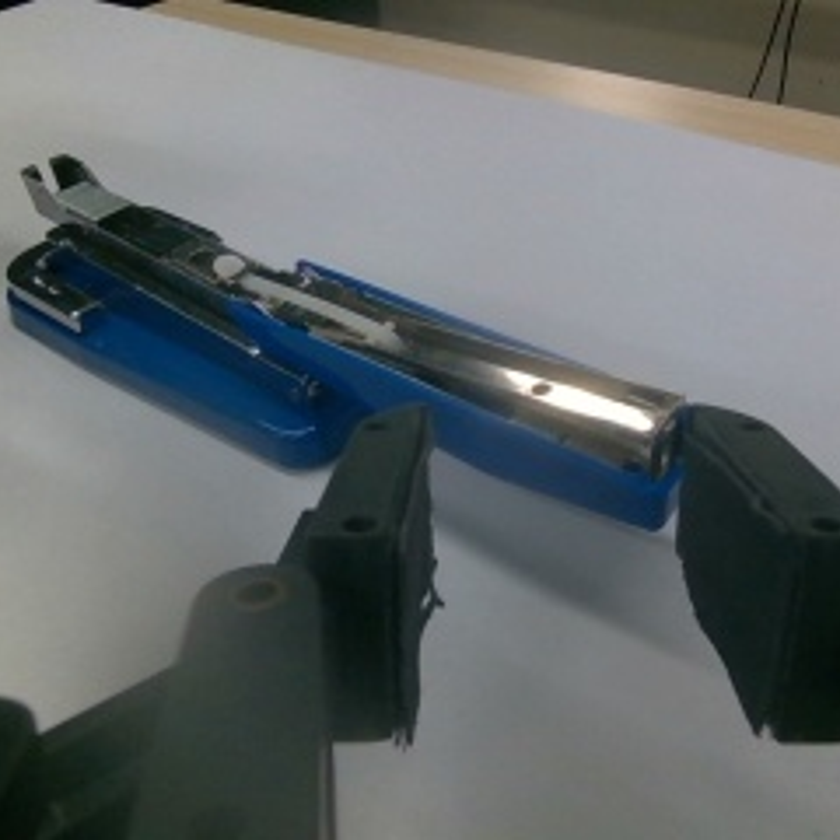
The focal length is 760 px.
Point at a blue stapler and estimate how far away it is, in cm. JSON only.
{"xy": [271, 351], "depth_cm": 18.2}
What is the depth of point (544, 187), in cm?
28.5
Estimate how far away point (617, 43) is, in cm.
134.9
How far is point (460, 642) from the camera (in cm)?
15.0
